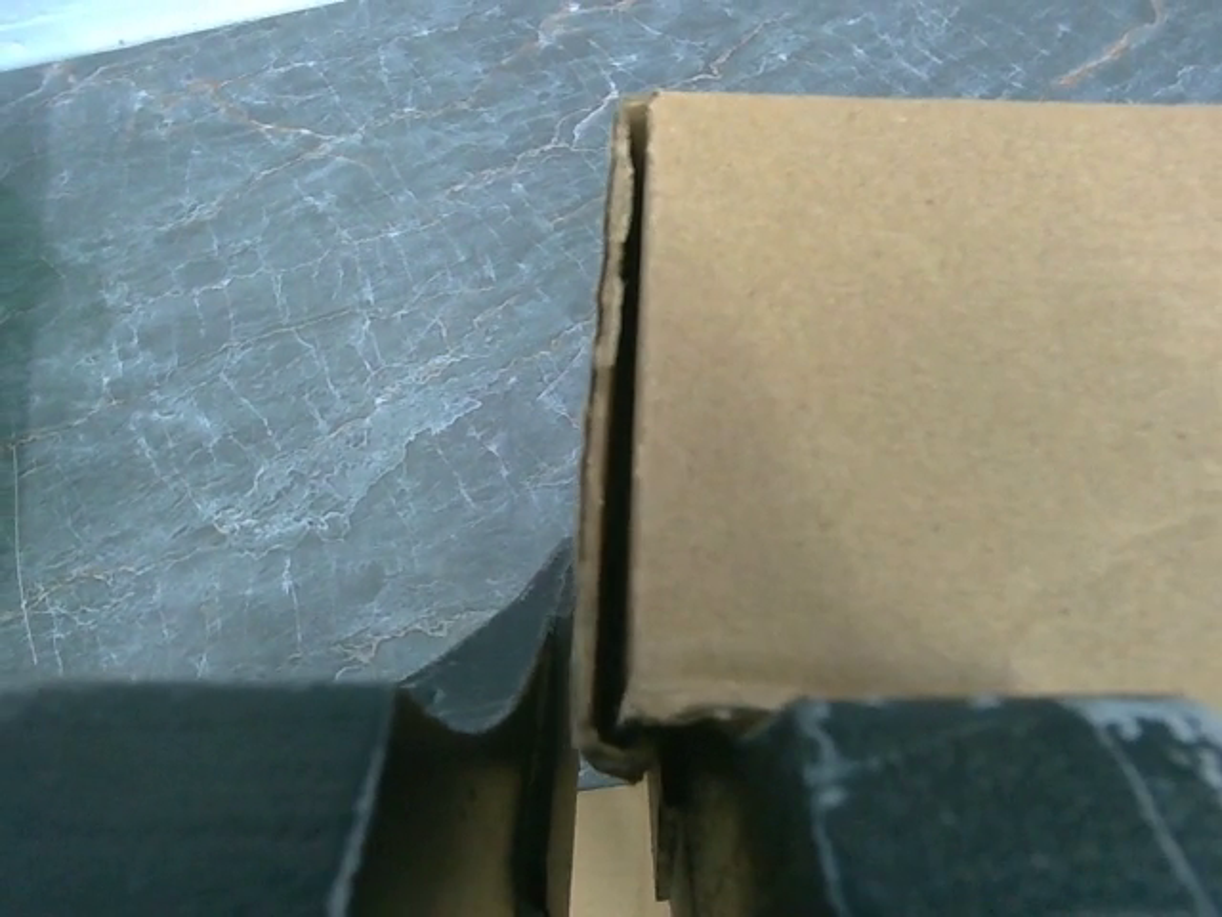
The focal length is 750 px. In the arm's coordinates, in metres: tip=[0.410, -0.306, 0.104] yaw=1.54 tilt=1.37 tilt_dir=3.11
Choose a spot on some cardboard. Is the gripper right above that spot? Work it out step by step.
Cardboard: at (905, 415)
Where the gripper would land: (620, 664)
Error right in the picture ≈ 0.035 m
Error up in the picture ≈ -0.010 m (measured in the arm's xy plane; from this camera angle, the point appears above the landing spot)
Picture right, in the arm's axes = (cos(yaw), sin(yaw)) = (cos(1.54), sin(1.54)) = (0.031, 1.000)
Picture up, in the arm's axes = (-sin(yaw), cos(yaw)) = (-1.000, 0.031)
Move = error right × picture right + error up × picture up = 0.035 × (0.031, 1.000) + (-0.010) × (-1.000, 0.031) = (0.011, 0.035) m
New position = tip + move = (0.410, -0.306) + (0.011, 0.035) = (0.421, -0.271) m
Length of the move = √(0.011² + 0.035²) = 0.037 m
Lined up (within 0.02 m)? 0.037 ≥ 0.02, so no
